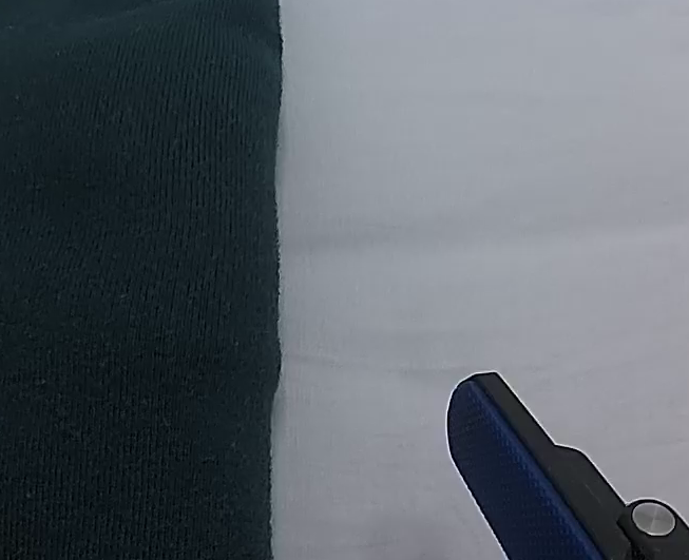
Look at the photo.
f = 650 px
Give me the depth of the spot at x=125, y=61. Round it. Approximately 20 cm.
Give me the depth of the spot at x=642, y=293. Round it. Approximately 19 cm.
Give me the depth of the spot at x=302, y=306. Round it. Approximately 18 cm.
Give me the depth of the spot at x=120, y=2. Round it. Approximately 22 cm.
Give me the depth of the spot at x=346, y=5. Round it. Approximately 25 cm.
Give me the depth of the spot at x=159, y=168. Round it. Approximately 18 cm.
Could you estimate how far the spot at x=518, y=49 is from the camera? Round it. Approximately 24 cm.
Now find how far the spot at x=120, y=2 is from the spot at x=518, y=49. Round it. Approximately 15 cm.
